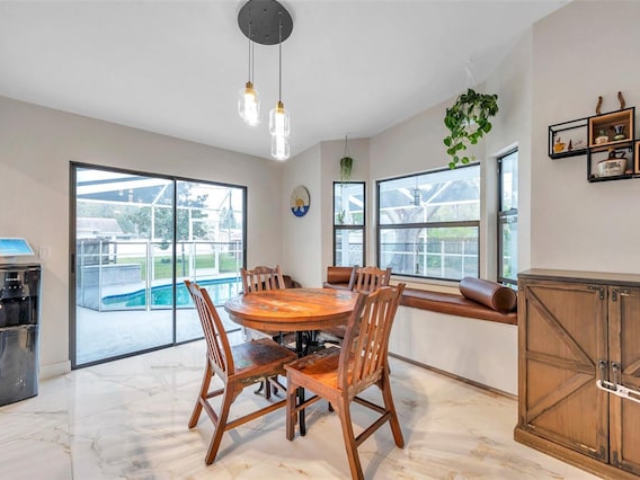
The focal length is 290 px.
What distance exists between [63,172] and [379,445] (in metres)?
3.62

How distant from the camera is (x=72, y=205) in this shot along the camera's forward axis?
9.87 feet

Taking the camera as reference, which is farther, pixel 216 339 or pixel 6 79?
pixel 6 79

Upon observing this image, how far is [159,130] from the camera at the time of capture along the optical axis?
345 cm

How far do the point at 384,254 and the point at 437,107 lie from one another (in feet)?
6.36

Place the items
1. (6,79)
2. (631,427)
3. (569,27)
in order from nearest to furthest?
(631,427) < (569,27) < (6,79)

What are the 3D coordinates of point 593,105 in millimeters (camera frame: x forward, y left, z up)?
(1935, -1896, 932)

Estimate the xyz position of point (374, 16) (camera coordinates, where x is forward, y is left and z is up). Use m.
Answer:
(1.99, -0.38, 1.54)

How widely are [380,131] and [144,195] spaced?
3.07m

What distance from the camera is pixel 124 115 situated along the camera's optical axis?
308cm

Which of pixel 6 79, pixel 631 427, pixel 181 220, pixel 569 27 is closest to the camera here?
pixel 631 427

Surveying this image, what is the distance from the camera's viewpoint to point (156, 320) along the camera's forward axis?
3.96 meters

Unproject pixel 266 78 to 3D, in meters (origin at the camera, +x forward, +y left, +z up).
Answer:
(2.61, 0.47, 1.43)

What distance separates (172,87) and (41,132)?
1321mm

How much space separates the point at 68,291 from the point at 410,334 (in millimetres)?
3446

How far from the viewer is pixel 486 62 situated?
2.58 meters

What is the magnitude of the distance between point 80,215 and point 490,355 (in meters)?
4.15

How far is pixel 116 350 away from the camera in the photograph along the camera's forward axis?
335cm

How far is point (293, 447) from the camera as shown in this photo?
1.84m

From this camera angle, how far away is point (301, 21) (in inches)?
78.8

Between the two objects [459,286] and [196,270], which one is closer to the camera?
[459,286]

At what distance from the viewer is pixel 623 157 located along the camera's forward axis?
1.79 metres

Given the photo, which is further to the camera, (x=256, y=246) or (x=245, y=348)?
(x=256, y=246)
